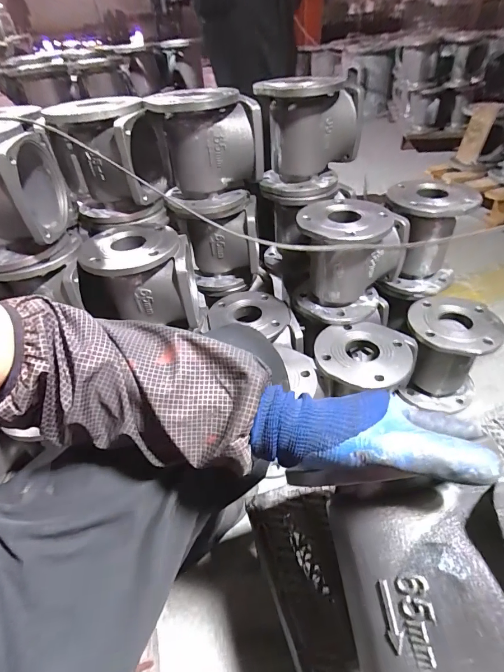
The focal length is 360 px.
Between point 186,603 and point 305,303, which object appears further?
point 305,303

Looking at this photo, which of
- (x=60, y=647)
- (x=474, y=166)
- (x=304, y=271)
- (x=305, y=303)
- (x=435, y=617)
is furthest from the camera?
(x=474, y=166)

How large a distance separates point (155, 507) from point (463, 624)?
238 millimetres

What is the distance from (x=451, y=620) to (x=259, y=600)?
0.416 metres

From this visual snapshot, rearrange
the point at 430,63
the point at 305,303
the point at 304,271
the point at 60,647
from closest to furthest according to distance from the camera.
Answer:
the point at 60,647, the point at 305,303, the point at 304,271, the point at 430,63

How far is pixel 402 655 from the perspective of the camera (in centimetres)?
24.8

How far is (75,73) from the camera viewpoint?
1.203 meters

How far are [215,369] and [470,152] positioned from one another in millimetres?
1624

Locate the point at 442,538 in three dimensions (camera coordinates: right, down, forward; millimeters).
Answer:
(134, 142, 251)

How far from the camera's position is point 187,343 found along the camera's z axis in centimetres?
27.6

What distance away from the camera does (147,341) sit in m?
0.284

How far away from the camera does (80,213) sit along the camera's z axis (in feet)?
2.488

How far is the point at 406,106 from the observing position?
216.4cm

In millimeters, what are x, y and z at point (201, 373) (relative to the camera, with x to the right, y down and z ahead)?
(-38, 28, 270)

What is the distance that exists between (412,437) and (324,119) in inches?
26.34

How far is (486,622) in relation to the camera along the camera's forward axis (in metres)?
0.221

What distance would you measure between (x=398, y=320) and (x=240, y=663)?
74.7 centimetres

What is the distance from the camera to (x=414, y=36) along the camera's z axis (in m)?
2.051

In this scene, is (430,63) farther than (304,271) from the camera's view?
Yes

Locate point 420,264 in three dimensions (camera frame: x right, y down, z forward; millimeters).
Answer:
(362, -155, 771)

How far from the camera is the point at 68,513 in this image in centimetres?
29.3

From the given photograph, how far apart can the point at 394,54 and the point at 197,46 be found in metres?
1.645

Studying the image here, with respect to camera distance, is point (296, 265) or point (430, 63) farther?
point (430, 63)
